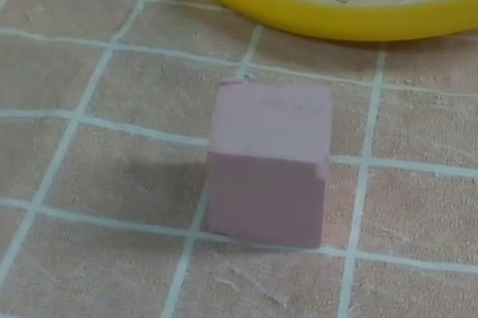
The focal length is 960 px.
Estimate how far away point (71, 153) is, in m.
0.31
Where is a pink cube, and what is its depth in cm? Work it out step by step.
Location: (272, 116)
Endpoints: (263, 243), (274, 84)
Size in pixels = sqrt((274 - 263)^2 + (243 - 84)^2) = 159 px
Actual size ≈ 4.6 cm
Depth = focal length * actual size / size in pixels = 960 * 4.6 / 159 = 27.8 cm
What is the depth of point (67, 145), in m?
0.31
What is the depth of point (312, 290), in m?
0.27
